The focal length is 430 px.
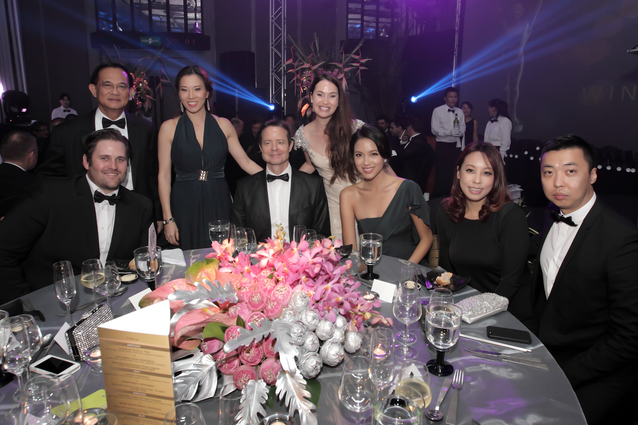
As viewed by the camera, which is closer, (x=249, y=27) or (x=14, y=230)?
(x=14, y=230)

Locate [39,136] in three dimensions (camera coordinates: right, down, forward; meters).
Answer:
(-4.57, -1.27, 7.12)

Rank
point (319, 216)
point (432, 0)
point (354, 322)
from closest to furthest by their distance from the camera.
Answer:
1. point (354, 322)
2. point (319, 216)
3. point (432, 0)

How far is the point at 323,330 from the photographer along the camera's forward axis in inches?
48.4

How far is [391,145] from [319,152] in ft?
7.77

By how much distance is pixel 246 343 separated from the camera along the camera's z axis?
3.61 ft

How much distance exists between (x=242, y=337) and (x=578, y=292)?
158 cm

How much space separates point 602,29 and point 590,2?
1.79 feet

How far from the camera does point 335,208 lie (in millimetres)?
3473

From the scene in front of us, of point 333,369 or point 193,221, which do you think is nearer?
point 333,369

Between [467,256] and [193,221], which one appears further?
[193,221]

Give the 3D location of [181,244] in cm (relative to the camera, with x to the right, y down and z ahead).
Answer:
(-106, 24, 337)

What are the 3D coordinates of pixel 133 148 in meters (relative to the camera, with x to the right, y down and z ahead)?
(-1.43, -0.50, 3.32)

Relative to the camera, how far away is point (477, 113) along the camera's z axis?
9268 millimetres

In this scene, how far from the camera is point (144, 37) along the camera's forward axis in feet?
35.5

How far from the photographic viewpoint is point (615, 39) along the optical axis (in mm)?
6801

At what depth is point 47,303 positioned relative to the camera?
1.80m

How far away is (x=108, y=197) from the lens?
93.1 inches

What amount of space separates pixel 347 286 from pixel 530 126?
8288 mm

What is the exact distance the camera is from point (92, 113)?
3322mm

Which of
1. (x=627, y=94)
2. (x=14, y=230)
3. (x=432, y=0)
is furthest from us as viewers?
(x=432, y=0)

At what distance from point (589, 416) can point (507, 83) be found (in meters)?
8.19

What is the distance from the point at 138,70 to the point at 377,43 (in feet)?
18.9
